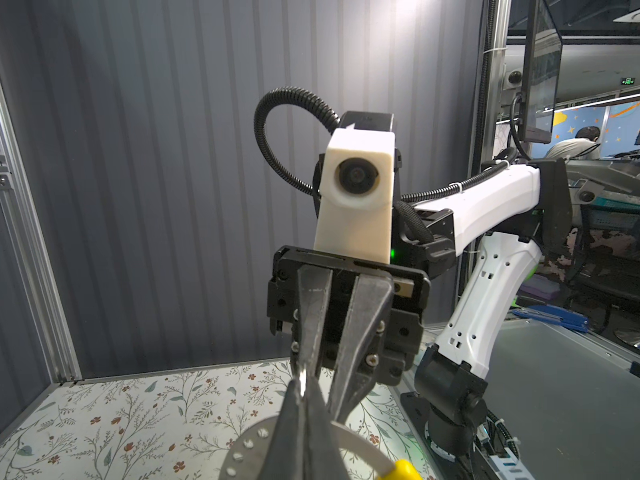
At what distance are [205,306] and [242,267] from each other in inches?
5.19

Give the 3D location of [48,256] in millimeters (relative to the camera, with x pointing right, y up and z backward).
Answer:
(-600, -34, -552)

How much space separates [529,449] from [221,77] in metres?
0.819

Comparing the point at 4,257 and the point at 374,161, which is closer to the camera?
the point at 374,161

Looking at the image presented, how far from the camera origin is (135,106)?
0.520 metres

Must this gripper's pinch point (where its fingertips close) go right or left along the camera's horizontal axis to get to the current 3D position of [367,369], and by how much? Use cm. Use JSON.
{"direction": "right", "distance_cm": 3.4}

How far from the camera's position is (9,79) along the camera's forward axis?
473 mm

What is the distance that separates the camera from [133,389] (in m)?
0.545

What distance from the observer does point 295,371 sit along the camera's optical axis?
159mm

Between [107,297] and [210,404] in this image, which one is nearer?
[210,404]

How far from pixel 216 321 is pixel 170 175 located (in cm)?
33.8

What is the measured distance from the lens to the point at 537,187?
0.371 metres

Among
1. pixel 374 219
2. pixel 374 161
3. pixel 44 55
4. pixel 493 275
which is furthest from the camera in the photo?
pixel 44 55

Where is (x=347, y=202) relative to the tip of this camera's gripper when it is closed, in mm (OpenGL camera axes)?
(21, 70, -50)

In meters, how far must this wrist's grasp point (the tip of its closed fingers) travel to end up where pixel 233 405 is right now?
0.513

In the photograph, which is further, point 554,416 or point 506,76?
point 506,76

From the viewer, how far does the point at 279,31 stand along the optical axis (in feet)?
1.767

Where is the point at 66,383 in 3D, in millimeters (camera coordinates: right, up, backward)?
(-591, -311, -584)

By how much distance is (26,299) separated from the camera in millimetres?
530

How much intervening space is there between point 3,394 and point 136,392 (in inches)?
9.17

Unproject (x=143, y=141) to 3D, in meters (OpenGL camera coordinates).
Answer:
(-0.370, 0.192, -0.536)

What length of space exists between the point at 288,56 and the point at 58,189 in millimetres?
547

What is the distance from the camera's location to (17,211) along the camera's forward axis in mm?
502

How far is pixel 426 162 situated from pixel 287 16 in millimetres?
420

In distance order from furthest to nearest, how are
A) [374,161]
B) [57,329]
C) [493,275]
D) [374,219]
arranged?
1. [57,329]
2. [493,275]
3. [374,219]
4. [374,161]

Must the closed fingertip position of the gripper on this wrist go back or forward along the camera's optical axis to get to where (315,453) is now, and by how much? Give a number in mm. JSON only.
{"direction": "back", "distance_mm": 30}

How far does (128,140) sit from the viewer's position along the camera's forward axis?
0.531 meters
